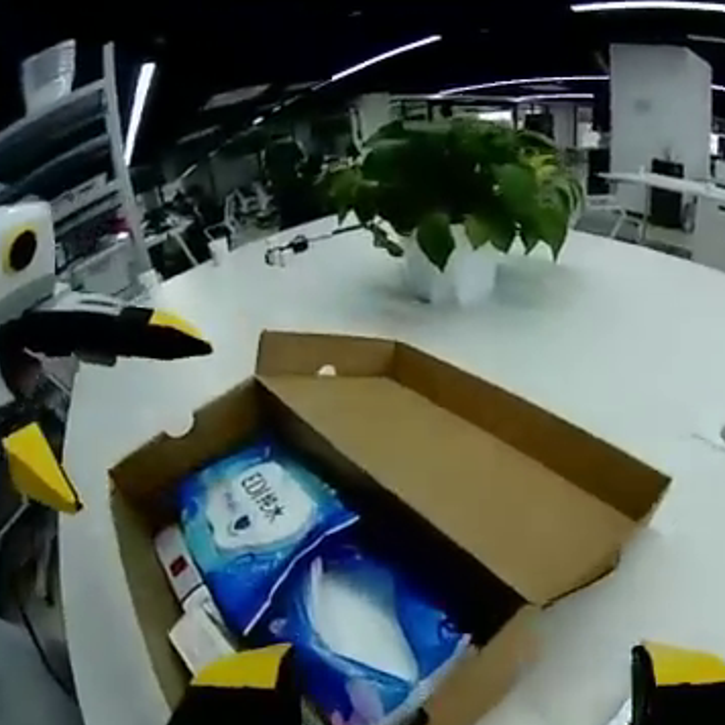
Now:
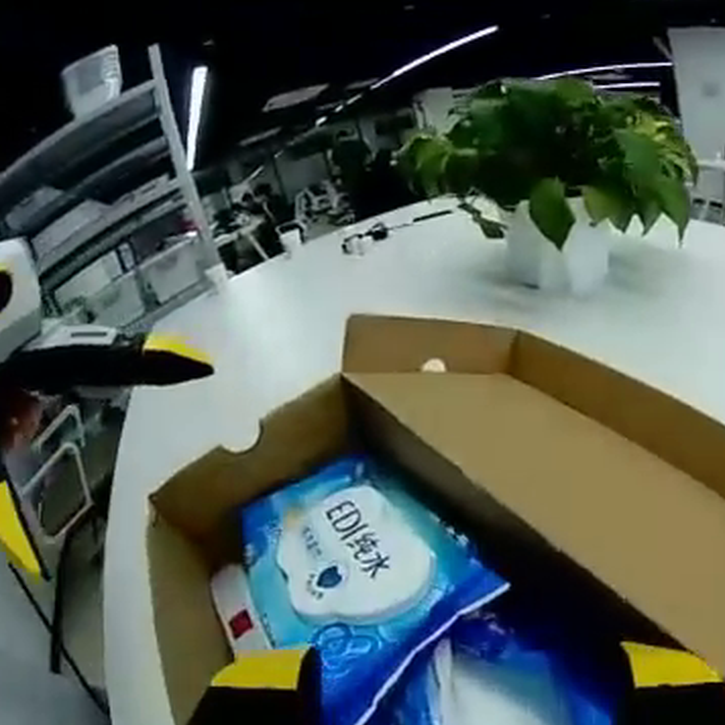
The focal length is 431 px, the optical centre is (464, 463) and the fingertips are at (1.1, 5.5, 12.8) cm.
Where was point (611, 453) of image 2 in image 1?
[455, 435]
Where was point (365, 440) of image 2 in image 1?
[273, 428]
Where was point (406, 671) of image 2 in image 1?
[290, 574]
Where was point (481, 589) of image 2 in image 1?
[341, 520]
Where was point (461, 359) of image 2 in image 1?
[349, 365]
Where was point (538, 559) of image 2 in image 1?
[387, 505]
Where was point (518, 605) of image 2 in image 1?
[371, 536]
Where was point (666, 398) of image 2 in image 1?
[504, 392]
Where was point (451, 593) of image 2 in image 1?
[322, 525]
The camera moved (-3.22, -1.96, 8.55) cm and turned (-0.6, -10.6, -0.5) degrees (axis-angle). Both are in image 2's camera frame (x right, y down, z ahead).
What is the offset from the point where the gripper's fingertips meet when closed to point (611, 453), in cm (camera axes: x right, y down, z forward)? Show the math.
In image 1: (455, 435)
Lens distortion: too large to triangulate
Depth by eye ≈ 24.2 cm
Right of the camera ≈ 8.7 cm
Down from the camera ≈ -0.6 cm
From the fingertips = (right, down, depth) - fingertips = (8.7, -0.6, 24.2) - (1.1, 5.5, 12.8) = (7.6, -6.1, 11.4) cm
Is that point where the fingertips would close? no
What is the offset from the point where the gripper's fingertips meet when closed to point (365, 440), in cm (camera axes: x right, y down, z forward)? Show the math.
In image 1: (273, 428)
Lens distortion: too large to triangulate
Depth by eye ≈ 27.8 cm
Right of the camera = (x - centre x) · depth / focal length = (365 - 464) · 27.8 / 431 = -6.4 cm
Down from the camera = (y - centre y) · depth / focal length = (440 - 463) · 27.8 / 431 = -1.5 cm
From the fingertips = (right, down, depth) - fingertips = (-6.4, -1.5, 27.8) - (1.1, 5.5, 12.8) = (-7.5, -7.0, 15.0) cm
Is that point where the fingertips would close? no
